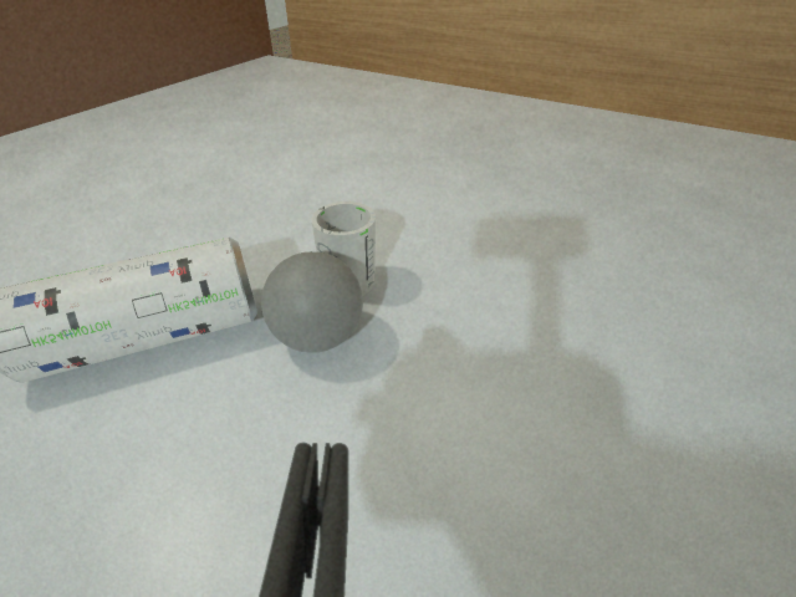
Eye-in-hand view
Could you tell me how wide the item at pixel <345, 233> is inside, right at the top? approx. 3.3 centimetres
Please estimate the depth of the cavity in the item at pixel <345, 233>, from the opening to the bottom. approx. 4.5 centimetres
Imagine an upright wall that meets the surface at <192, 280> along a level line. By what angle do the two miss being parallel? approx. 49 deg
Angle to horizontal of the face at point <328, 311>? approx. 63 deg
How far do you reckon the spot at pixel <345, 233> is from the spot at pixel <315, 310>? approx. 5.9 centimetres
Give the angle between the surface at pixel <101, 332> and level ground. approx. 75 deg
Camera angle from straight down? approx. 49 deg
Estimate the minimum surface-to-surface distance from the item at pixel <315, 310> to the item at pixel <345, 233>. approx. 0.7 centimetres
